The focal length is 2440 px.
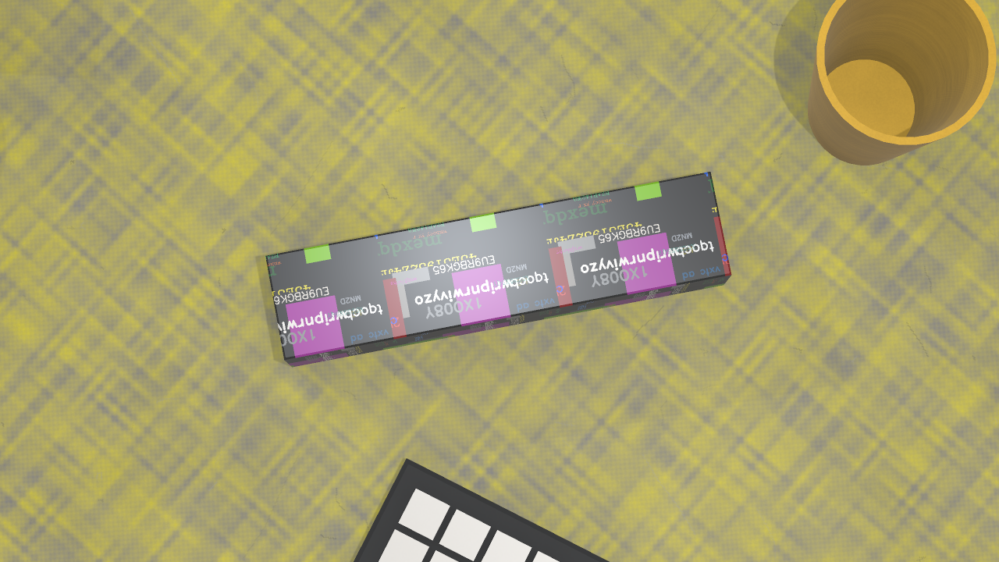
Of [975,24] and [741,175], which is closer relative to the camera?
[975,24]

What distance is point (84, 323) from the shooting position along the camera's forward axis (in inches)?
40.89

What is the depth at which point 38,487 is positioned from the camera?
103.1 cm

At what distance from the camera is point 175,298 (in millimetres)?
1040

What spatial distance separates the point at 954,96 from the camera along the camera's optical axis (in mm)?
979

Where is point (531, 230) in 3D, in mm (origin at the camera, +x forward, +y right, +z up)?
(1003, 13, 21)

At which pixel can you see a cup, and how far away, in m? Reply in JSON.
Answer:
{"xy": [897, 75], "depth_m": 1.046}

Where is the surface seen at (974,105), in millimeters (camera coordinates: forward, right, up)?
(934, 182, 67)

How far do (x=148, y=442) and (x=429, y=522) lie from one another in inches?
4.94

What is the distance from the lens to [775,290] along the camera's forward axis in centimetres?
103.9

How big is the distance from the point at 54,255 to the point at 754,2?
0.320 meters

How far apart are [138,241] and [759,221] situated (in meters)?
0.265

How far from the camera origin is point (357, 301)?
1000 millimetres

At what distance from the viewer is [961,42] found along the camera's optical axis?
3.166 feet

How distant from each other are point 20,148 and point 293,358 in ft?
0.517

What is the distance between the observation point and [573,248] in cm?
100.2
